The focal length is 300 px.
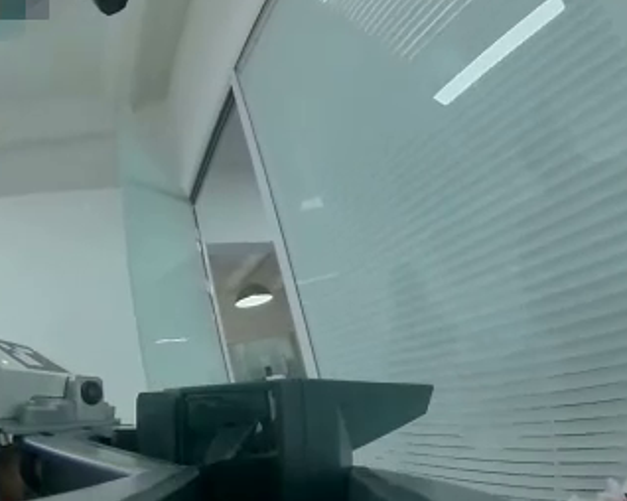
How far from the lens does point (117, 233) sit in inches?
61.35

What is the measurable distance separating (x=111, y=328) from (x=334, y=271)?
4.275 ft

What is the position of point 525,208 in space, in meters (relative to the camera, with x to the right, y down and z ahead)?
(0.306, -0.072, 0.400)

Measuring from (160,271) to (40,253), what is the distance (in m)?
0.71

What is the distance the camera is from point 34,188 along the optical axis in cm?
140.5

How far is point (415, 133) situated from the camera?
55.2 cm

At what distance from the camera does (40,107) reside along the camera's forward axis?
1.67m

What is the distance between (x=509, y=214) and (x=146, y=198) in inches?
75.47

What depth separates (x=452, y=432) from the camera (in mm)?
465

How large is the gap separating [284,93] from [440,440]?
1.00m

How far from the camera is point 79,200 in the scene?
152.2cm

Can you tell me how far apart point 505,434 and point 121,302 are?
1708 millimetres

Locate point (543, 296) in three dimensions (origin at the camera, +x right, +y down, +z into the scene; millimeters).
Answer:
(330, 51, 377)

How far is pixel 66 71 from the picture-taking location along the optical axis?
163.8cm

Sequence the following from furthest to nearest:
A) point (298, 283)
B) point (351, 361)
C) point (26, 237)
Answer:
point (26, 237), point (298, 283), point (351, 361)

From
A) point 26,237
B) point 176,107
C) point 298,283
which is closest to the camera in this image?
point 298,283

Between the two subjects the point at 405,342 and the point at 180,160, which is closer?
the point at 405,342

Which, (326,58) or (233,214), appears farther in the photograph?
(233,214)

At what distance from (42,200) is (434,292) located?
2.06 meters

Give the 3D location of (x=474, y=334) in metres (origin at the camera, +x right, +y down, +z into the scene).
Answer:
(0.271, 0.128, 0.458)

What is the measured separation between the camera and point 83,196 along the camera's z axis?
5.075ft

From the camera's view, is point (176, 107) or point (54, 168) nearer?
point (54, 168)

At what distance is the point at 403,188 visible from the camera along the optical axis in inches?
22.77
